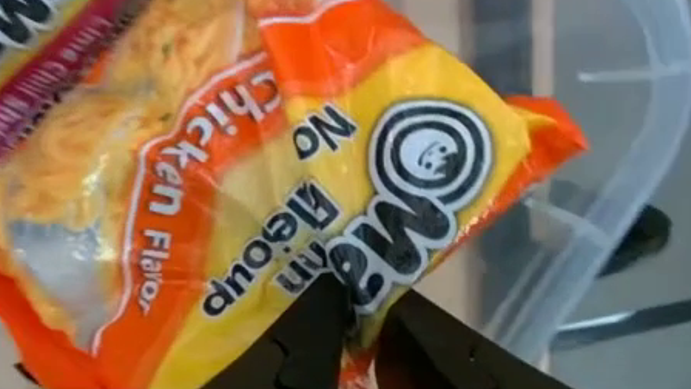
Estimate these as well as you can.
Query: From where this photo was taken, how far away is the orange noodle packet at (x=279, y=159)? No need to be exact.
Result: Approx. 0.11 meters
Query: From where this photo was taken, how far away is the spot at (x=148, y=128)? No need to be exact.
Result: Approx. 0.12 meters
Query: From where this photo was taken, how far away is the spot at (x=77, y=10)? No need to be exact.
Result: Approx. 0.13 meters
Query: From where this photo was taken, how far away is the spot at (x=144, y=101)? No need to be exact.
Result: Approx. 0.12 meters
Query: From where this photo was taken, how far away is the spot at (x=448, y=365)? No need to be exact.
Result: Approx. 0.07 meters
